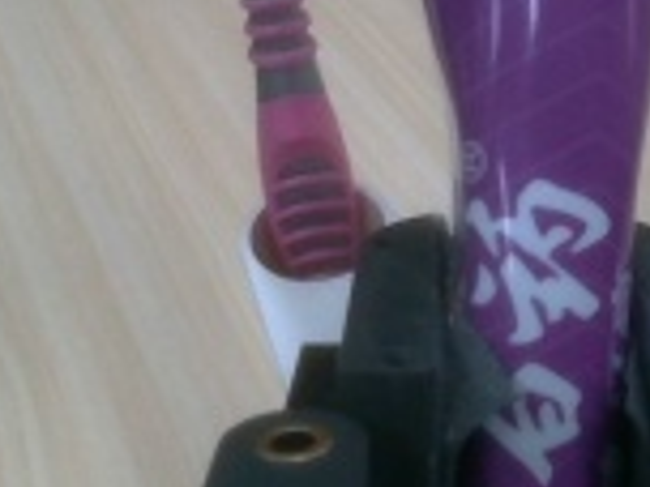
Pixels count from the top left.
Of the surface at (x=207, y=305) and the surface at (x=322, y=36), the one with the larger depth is the surface at (x=322, y=36).
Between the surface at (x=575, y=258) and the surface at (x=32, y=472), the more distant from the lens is the surface at (x=32, y=472).
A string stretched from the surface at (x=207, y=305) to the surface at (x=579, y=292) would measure 18.7 cm.
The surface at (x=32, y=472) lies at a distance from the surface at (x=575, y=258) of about 18.5 cm.
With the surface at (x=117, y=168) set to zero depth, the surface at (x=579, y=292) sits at -21.9 cm.
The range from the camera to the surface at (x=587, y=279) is 8.1 cm.
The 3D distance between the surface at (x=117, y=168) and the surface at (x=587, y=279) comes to 23.8 cm.
